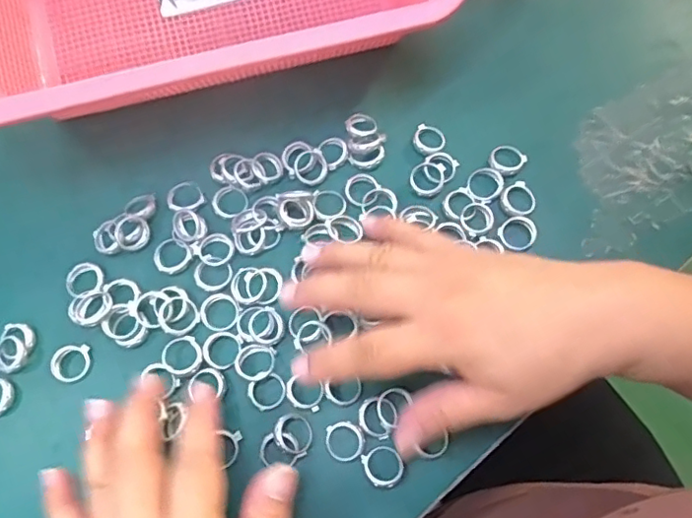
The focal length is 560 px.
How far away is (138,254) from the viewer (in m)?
0.333

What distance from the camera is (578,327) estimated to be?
23.8cm

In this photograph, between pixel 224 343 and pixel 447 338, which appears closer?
pixel 447 338

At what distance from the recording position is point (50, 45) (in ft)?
1.223

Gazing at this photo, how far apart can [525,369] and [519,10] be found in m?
0.265

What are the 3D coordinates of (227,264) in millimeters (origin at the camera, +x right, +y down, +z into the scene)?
(-70, 3, 328)

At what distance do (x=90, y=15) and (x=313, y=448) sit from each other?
0.327 meters

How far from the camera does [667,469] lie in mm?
482

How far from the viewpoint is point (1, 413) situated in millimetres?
301

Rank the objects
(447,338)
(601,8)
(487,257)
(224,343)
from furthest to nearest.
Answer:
(601,8) > (224,343) > (487,257) > (447,338)

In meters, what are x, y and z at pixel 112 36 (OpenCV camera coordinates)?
(-0.163, -0.155, 0.390)

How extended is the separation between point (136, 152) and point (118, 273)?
3.23 inches

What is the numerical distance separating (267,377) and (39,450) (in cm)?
12.6

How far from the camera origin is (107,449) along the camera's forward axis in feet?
0.820

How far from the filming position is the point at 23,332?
1.032ft

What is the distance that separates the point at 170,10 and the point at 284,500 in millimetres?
317

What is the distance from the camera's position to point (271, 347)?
0.306 meters

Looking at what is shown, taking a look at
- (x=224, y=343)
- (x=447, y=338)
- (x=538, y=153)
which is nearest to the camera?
(x=447, y=338)

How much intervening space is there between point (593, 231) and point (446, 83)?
5.30 inches

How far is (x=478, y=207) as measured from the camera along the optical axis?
1.097 ft

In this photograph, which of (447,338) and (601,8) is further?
(601,8)

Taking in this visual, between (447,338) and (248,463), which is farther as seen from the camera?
(248,463)

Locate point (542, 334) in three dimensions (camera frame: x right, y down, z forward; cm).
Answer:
(8.4, 3.2, 23.8)
